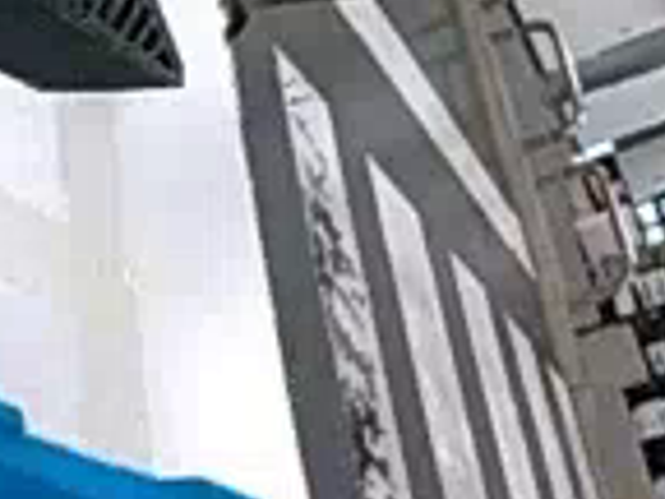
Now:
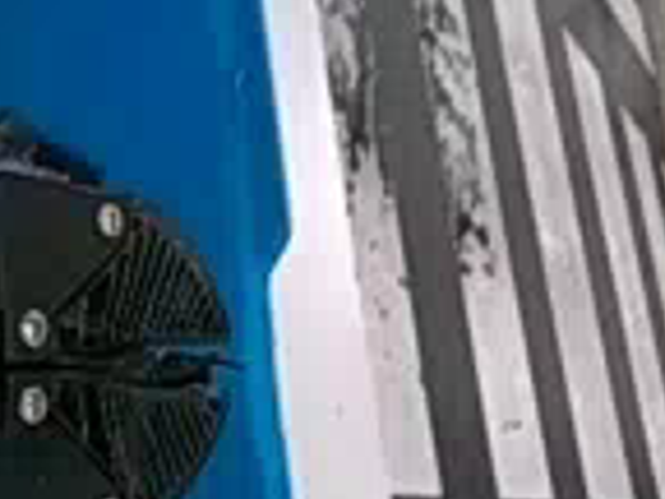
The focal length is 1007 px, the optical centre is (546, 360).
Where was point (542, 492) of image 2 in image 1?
out of view
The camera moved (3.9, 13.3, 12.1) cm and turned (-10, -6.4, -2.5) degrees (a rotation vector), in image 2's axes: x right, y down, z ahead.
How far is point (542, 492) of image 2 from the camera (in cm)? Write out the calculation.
Match in image 1: out of view, so can't triangulate
Depth by eye ≈ 285.3 cm
